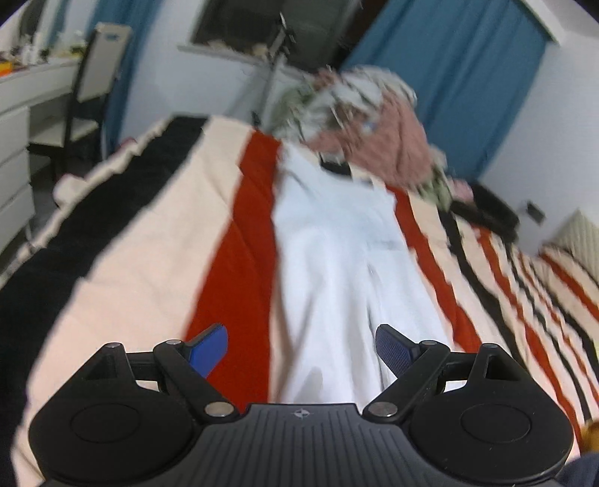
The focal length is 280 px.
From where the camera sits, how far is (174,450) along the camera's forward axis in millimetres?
43

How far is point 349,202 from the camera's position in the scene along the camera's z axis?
22.25 inches

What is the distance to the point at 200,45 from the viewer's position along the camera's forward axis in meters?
1.313

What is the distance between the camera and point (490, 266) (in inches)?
28.98

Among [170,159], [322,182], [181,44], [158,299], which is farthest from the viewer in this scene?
[181,44]

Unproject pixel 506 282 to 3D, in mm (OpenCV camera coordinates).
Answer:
(645, 66, 706)

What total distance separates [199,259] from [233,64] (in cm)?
166.7

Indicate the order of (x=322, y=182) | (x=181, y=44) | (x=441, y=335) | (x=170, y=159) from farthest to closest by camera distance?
(x=181, y=44) → (x=322, y=182) → (x=170, y=159) → (x=441, y=335)

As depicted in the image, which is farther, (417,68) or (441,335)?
(417,68)

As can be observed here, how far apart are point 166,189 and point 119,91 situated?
1.680 metres

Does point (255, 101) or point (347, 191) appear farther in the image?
point (255, 101)

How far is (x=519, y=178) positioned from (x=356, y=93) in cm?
142.0

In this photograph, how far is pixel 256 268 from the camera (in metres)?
0.335

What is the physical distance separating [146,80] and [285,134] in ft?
3.566

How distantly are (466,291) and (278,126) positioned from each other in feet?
4.318

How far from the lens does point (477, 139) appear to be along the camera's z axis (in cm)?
172.3

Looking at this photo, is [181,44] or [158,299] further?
[181,44]

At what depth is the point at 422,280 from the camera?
48.3cm

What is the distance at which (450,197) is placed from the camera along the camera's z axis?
138.2 centimetres

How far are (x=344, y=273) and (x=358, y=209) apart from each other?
0.735 feet

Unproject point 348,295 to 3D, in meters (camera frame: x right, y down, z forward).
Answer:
(0.058, 0.043, 0.348)

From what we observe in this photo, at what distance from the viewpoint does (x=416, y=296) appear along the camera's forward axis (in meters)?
0.408

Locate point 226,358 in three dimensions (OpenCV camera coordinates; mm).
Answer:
(-66, 85, 228)
